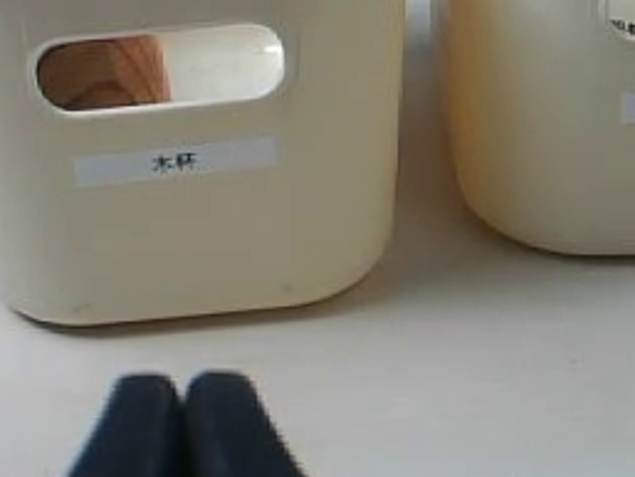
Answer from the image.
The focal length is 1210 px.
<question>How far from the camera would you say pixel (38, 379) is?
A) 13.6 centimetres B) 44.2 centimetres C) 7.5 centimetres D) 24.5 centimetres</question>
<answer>B) 44.2 centimetres</answer>
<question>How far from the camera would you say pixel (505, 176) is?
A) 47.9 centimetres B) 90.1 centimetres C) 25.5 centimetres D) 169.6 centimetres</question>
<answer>A) 47.9 centimetres</answer>
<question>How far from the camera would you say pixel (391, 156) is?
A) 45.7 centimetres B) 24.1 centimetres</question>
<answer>A) 45.7 centimetres</answer>
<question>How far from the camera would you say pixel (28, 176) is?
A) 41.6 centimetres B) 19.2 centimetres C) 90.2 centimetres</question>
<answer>A) 41.6 centimetres</answer>
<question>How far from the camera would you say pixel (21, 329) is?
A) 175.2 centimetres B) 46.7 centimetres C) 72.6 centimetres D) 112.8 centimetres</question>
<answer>B) 46.7 centimetres</answer>
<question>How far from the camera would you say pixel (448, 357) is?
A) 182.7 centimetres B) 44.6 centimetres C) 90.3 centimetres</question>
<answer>B) 44.6 centimetres</answer>
